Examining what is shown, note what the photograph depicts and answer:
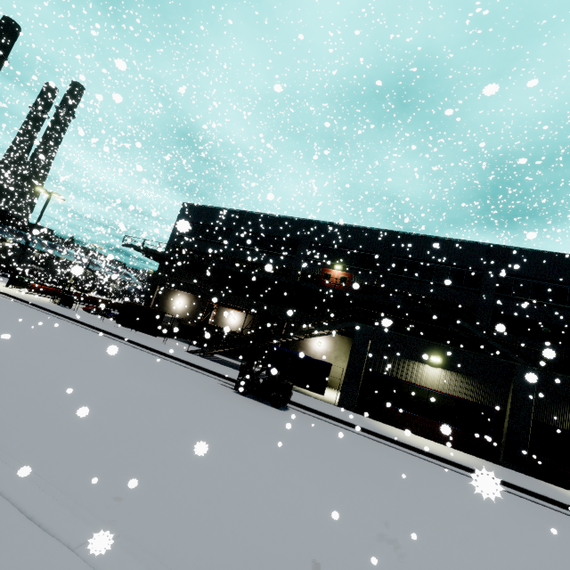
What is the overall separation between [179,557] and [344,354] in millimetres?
22291

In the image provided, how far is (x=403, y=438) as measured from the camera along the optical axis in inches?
516

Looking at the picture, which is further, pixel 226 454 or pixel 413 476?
pixel 413 476

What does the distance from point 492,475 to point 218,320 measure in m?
28.9

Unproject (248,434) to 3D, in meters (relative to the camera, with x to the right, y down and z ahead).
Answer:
(-1.13, 4.58, 8.75)

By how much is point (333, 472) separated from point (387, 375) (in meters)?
9.58

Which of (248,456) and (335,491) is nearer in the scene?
(335,491)

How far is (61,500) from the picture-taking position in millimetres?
3986

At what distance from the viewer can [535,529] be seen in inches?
315

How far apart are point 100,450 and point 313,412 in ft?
32.5

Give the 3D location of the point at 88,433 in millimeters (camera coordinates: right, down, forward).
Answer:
(-4210, 3179, 6109)

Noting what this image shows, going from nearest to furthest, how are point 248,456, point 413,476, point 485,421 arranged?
point 248,456 < point 413,476 < point 485,421

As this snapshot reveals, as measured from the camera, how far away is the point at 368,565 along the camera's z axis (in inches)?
182

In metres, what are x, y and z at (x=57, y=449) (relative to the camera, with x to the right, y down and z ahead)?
(-4.19, 3.03, 5.25)

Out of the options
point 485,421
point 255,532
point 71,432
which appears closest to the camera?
point 255,532

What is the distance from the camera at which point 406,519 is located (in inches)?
254

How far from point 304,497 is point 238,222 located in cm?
2847

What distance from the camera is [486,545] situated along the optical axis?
250 inches

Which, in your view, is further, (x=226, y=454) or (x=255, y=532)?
(x=226, y=454)

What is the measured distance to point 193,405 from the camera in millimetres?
9891

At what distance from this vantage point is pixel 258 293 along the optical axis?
94.5 ft

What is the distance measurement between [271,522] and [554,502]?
39.9ft

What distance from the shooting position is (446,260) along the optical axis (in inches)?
960
